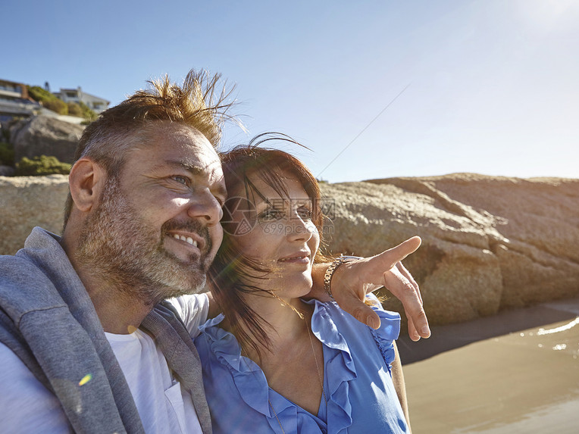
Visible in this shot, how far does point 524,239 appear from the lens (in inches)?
181

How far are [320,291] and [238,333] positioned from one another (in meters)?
0.52

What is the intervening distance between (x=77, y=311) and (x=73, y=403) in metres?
0.29

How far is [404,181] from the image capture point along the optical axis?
5.17 m

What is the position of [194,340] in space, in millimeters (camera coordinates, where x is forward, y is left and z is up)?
(1831, 493, -639)

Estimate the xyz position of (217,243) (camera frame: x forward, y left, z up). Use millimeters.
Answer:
(1613, 327, -121)

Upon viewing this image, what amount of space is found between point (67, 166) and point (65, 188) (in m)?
14.0

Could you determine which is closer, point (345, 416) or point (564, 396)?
point (345, 416)

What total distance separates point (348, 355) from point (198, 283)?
30.0 inches

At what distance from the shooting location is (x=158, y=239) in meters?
1.37

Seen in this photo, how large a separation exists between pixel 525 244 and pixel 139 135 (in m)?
4.72

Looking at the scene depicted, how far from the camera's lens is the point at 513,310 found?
4233 millimetres

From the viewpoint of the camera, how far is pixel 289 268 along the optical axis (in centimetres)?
175

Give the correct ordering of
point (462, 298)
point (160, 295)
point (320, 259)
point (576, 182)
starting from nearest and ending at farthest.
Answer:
point (160, 295), point (320, 259), point (462, 298), point (576, 182)

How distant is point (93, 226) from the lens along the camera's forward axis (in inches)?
54.5

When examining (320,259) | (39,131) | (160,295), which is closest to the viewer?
(160,295)

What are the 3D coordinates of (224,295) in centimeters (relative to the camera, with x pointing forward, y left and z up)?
(192, 35, -43)

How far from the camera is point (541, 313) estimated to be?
4108 mm

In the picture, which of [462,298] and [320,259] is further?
[462,298]

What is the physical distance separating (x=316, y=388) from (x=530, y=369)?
2.29 meters

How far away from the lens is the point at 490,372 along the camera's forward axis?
294 cm

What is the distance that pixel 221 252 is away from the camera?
1.94 m

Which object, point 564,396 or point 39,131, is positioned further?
point 39,131
